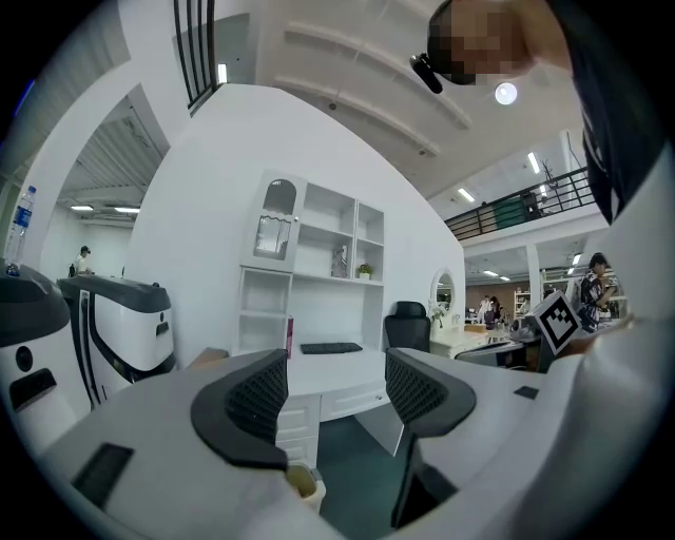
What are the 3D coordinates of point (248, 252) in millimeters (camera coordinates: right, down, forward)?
(-520, -103, 842)

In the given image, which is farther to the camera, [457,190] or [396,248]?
[457,190]

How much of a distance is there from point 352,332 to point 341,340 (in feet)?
0.421

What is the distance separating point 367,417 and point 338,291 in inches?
46.34

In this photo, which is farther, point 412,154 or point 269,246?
point 412,154

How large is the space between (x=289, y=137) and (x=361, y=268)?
1.615 metres

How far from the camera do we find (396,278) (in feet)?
5.440

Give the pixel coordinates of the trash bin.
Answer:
(304, 483)

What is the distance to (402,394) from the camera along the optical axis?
7.0 centimetres

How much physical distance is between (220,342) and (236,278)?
506 millimetres

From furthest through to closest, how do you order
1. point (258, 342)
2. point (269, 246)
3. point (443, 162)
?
point (443, 162), point (258, 342), point (269, 246)

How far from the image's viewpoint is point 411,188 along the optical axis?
209.0 centimetres

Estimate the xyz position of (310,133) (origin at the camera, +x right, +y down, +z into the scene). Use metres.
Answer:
(-0.331, -1.611, 1.514)

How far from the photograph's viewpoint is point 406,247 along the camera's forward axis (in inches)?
70.90

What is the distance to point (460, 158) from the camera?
4.125 m

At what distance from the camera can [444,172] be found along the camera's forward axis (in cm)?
472.9

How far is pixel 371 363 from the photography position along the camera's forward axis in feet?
3.076

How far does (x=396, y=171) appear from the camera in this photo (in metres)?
2.008
